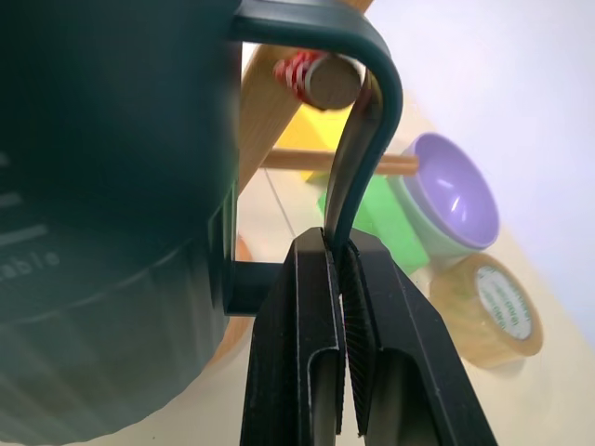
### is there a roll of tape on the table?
Yes, there is.

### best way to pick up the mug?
Grip the handle and keep it upright.

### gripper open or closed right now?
The gripper is closed, with its fingers together at the mug handle.

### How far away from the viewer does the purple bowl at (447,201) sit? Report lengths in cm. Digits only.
40.4

